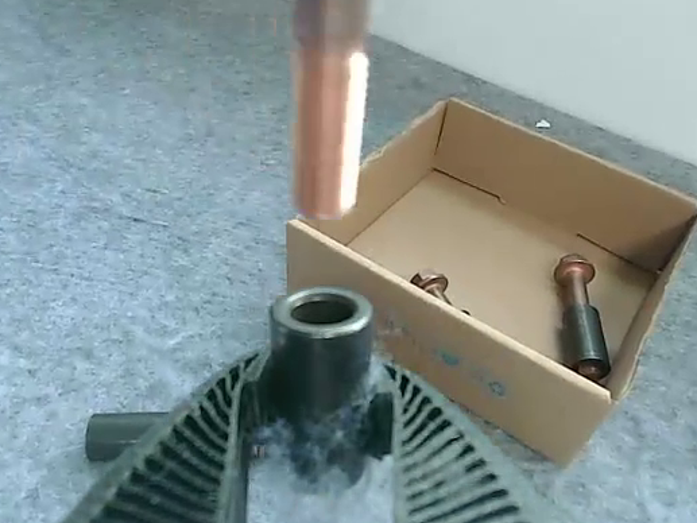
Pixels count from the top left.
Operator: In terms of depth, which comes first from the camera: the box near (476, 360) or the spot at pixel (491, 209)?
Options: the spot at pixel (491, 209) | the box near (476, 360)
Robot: the box near (476, 360)
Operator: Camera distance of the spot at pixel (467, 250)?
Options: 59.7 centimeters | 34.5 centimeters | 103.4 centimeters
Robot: 34.5 centimeters
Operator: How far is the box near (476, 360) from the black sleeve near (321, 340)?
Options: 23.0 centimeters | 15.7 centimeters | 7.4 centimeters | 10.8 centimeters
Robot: 15.7 centimeters
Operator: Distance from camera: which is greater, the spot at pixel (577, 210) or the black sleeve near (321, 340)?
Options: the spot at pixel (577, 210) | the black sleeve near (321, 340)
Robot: the spot at pixel (577, 210)
